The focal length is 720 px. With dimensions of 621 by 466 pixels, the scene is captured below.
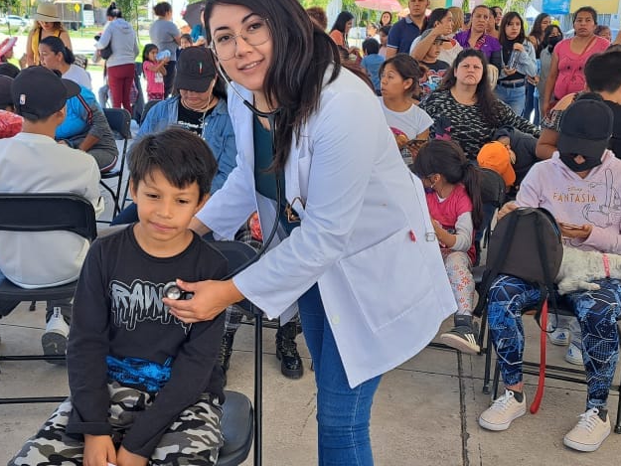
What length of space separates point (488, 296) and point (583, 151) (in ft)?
2.56

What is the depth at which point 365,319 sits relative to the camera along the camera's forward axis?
70.4 inches

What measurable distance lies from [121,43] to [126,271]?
8496 millimetres

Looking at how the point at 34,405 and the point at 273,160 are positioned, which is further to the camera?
the point at 34,405

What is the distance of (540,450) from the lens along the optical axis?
310 centimetres

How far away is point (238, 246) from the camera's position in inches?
84.2

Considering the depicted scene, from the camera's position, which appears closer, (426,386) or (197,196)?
(197,196)

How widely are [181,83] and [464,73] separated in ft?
5.93

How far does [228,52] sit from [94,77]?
17.9 metres

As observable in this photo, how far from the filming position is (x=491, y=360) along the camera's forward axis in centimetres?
390

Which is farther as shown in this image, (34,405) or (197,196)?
(34,405)

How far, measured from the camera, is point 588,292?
323cm

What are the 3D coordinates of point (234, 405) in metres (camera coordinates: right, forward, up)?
(-0.22, 2.10, -0.51)

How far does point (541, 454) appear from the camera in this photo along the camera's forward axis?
10.1ft

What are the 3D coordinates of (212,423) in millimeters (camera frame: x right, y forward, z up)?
(-264, 1901, -509)

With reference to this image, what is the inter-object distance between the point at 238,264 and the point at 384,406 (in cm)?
155

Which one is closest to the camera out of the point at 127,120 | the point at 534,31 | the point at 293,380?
the point at 293,380

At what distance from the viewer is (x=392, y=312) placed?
1807mm

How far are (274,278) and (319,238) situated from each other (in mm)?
140

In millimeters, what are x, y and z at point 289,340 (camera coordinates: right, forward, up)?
(-111, 3647, -544)

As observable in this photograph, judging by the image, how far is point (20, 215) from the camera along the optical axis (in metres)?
2.85

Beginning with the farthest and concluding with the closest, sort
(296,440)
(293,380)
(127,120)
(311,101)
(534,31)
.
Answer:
1. (534,31)
2. (127,120)
3. (293,380)
4. (296,440)
5. (311,101)

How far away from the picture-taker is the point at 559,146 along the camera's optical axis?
344cm
